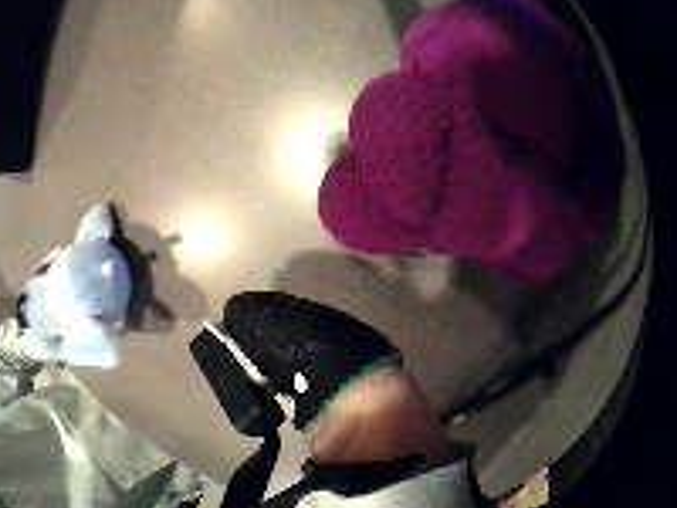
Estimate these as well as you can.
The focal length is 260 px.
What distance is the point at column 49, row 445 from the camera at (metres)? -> It's 0.166 metres away.
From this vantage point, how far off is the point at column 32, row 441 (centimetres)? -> I'd estimate 14.6 centimetres.
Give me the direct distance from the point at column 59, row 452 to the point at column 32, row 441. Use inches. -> Looks like 2.0 inches.
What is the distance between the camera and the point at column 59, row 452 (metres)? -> 0.173 metres.
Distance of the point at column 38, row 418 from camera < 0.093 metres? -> no
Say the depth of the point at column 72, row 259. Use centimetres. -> 7.0 centimetres.
